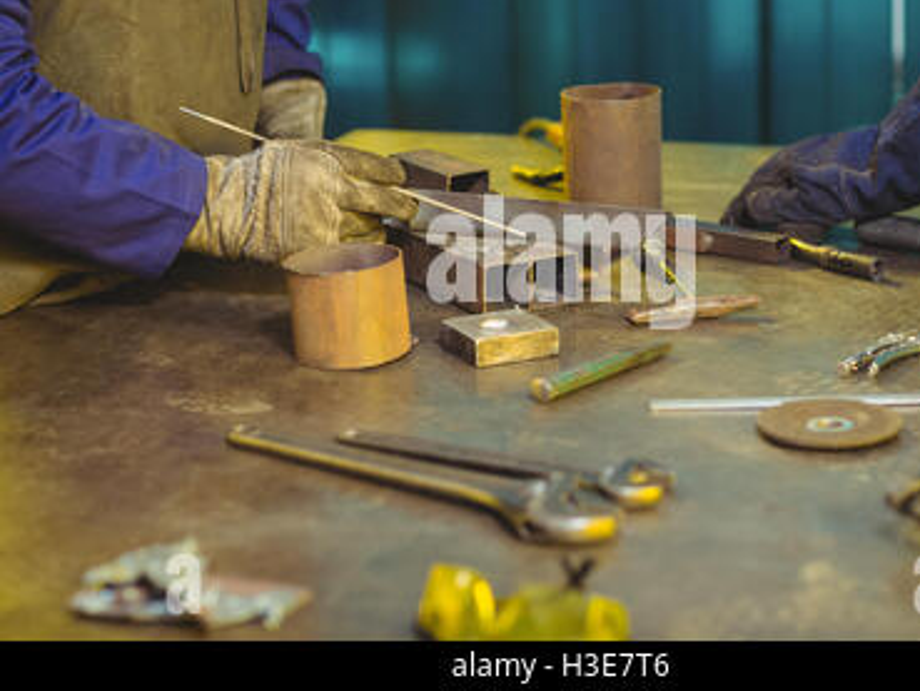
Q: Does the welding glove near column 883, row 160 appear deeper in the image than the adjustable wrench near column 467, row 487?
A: Yep
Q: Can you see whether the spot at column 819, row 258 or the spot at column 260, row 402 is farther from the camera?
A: The spot at column 819, row 258
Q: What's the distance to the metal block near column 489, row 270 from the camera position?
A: Around 1.72m
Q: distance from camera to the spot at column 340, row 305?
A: Around 1.59m
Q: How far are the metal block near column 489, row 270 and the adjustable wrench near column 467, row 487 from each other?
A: Around 0.39m
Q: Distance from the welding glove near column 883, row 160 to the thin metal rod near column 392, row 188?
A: Around 0.49m
